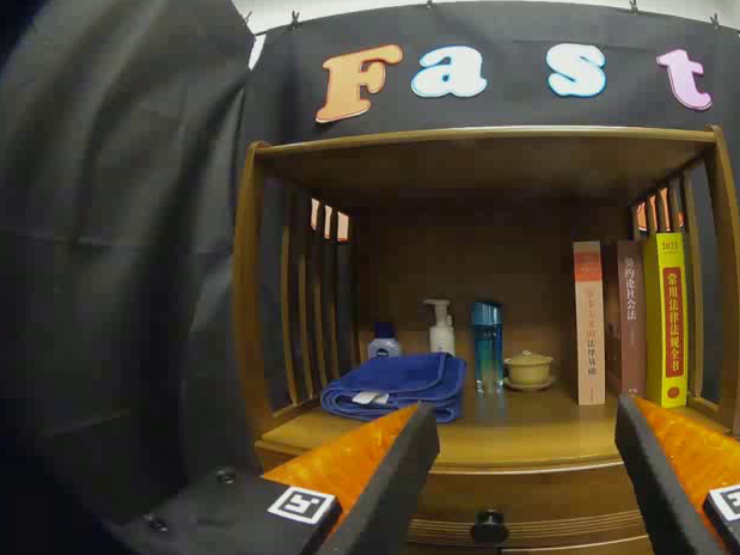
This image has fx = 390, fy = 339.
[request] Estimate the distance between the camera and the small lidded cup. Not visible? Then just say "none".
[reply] ~59.1 cm
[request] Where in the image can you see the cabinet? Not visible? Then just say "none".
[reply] 489,475
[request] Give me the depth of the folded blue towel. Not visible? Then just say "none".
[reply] ~53.3 cm
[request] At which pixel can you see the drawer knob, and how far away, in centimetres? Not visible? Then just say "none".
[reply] 489,526, 32.4 cm
